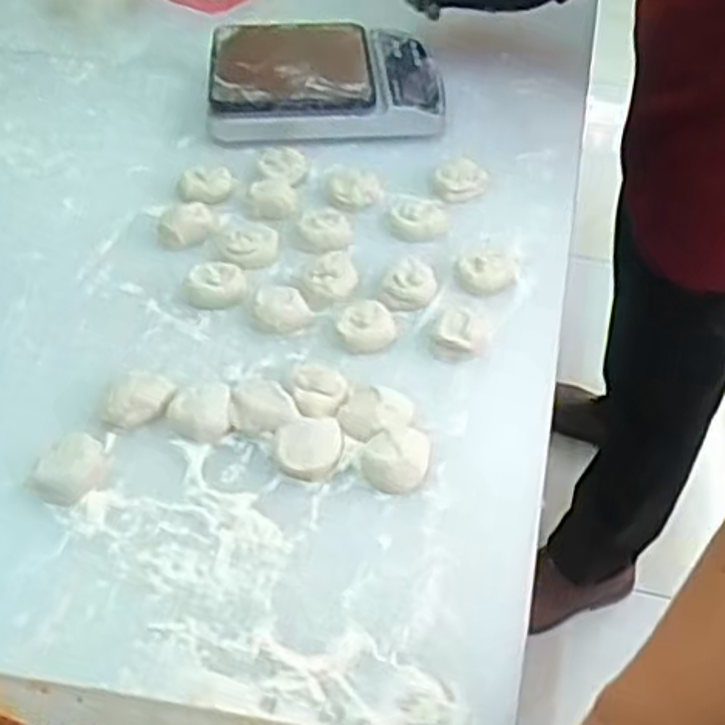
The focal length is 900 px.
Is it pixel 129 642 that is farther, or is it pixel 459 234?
pixel 459 234

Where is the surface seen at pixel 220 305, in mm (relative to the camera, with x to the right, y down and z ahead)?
(-106, -43, 676)

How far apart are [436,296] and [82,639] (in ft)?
1.103

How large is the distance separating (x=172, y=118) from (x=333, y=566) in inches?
19.35

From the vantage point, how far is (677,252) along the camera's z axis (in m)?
1.107

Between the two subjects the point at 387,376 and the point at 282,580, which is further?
the point at 387,376

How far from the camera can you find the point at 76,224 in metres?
0.744

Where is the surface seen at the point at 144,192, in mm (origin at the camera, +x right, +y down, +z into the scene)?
(-186, -145, 771)

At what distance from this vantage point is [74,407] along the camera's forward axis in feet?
1.993

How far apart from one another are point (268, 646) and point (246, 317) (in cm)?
25.1

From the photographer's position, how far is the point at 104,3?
98.5 centimetres

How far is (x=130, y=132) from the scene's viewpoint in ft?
2.728

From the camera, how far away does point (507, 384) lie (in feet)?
2.052

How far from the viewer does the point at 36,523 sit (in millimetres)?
547

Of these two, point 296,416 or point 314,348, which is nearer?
point 296,416

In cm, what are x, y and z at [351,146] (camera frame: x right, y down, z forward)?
(-1.0, -19.8, 82.0)

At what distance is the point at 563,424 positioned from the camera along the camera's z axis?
5.241 ft

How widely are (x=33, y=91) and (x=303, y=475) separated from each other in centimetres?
55.6

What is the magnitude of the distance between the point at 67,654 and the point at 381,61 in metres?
0.604

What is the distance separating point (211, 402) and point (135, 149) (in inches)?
12.69

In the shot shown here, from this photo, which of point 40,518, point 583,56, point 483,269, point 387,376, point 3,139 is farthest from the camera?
point 583,56

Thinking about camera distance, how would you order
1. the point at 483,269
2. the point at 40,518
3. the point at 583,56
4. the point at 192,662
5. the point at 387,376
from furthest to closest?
the point at 583,56
the point at 483,269
the point at 387,376
the point at 40,518
the point at 192,662

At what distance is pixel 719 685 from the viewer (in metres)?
0.274
